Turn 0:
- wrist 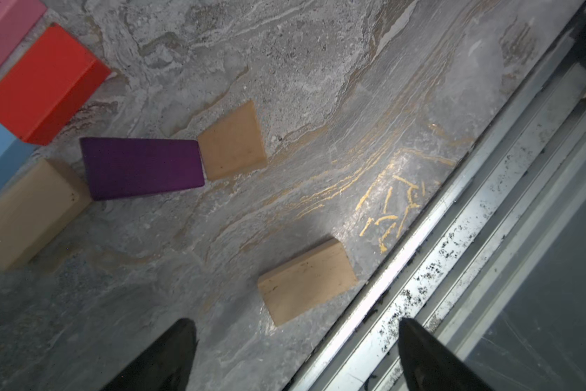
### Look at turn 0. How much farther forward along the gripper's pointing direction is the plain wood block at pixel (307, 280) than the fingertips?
2.0 inches more.

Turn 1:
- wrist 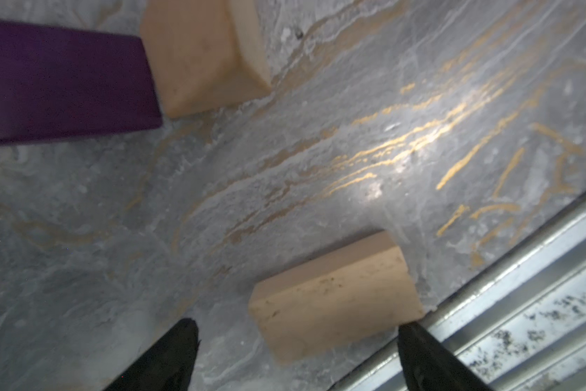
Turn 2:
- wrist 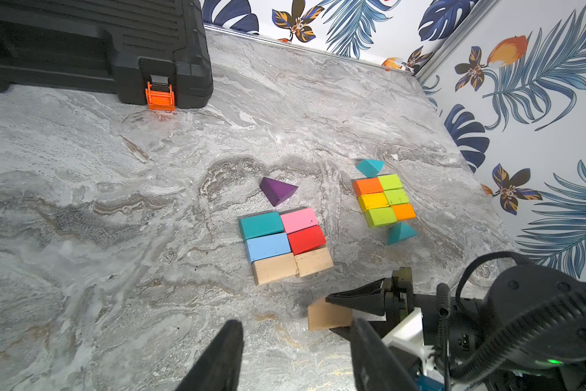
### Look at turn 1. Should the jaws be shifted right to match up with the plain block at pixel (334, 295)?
yes

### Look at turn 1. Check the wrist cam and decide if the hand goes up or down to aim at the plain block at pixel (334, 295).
It has to go up to point at the plain block at pixel (334, 295).

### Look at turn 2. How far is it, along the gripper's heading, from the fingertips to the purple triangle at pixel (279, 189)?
It's 11.2 inches.

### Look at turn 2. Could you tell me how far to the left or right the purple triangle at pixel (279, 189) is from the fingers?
Estimate: 1.2 inches to the left.

